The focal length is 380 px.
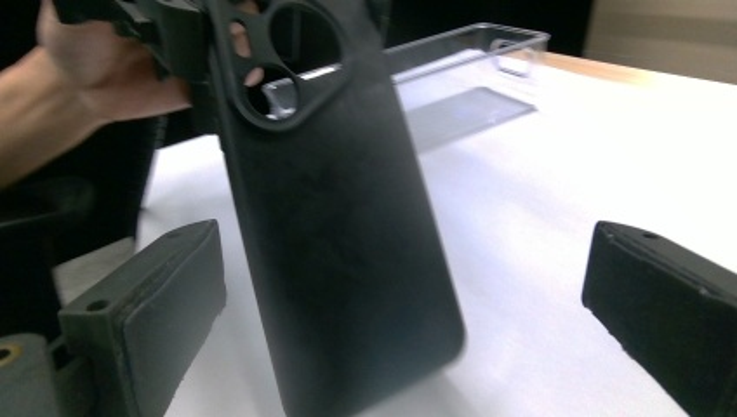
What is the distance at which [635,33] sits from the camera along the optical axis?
1369 millimetres

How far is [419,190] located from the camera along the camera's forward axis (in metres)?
0.144

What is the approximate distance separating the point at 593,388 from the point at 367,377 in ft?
0.349

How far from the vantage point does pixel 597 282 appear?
0.081 m

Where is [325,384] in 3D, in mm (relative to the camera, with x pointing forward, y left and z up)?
(121, 14, -57)

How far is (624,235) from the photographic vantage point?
0.075 meters

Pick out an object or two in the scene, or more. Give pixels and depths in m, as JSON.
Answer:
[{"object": "tray", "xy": [470, 59], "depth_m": 0.325}, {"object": "case", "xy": [339, 242], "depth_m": 0.127}]

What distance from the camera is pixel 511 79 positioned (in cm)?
35.2

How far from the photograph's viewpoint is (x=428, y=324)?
13.8cm

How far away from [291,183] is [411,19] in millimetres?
1001

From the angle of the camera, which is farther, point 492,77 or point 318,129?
point 492,77

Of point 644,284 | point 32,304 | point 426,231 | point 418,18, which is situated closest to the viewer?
point 644,284

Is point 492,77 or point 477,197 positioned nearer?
point 477,197

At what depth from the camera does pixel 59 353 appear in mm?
57

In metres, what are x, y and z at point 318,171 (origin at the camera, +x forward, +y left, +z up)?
(0.127, 0.016, 0.012)

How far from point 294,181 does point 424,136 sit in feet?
0.794

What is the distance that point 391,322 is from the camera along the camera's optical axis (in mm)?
132

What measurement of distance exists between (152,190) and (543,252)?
362 millimetres
